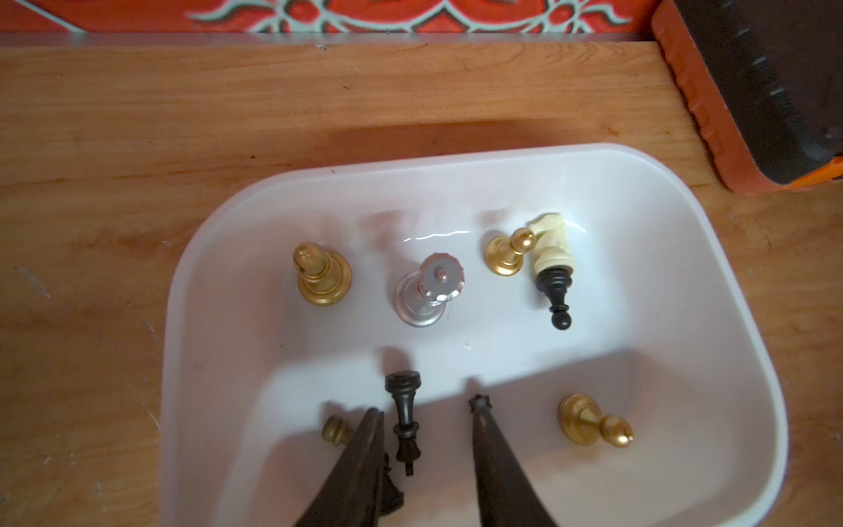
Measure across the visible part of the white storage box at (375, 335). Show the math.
Actual span ≈ 24.7 cm
Edges: (166, 335), (760, 335)
Apparent span = 760 − 166 = 594 px
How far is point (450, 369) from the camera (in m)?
0.171
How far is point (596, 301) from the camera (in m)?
0.196
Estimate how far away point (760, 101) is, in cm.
21.8
